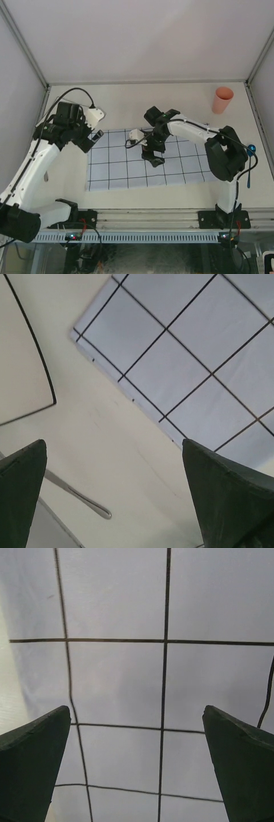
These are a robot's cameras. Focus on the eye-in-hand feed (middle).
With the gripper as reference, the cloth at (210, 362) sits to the right.
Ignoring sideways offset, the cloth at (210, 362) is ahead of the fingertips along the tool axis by 6.2 inches.
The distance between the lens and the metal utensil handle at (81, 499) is 16.3 inches.
